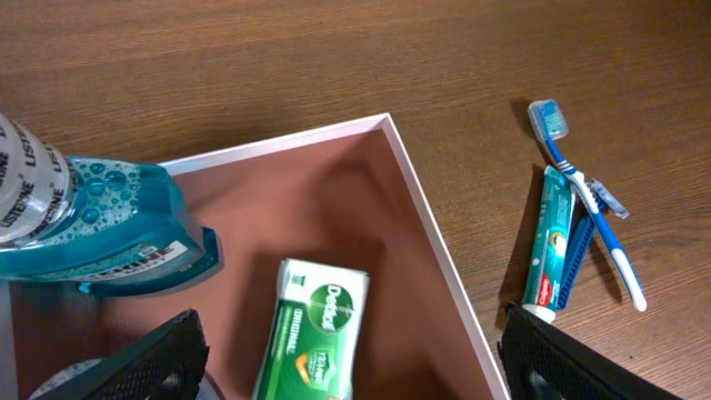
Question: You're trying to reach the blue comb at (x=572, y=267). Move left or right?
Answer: Right.

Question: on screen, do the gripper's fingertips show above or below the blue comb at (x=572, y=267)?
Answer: Below.

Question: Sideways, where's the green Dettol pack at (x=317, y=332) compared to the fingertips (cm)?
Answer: 2.3 cm left.

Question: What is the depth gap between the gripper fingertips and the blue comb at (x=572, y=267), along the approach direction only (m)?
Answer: Roughly 0.160 m.

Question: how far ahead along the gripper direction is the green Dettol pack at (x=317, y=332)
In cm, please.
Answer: Roughly 8.8 cm.

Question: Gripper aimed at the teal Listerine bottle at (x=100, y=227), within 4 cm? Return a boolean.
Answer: False

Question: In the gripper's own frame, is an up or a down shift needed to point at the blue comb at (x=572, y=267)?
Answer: Down.

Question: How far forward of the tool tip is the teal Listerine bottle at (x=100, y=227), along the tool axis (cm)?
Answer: Roughly 3.1 cm.

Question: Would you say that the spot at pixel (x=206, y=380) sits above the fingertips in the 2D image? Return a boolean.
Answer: False.

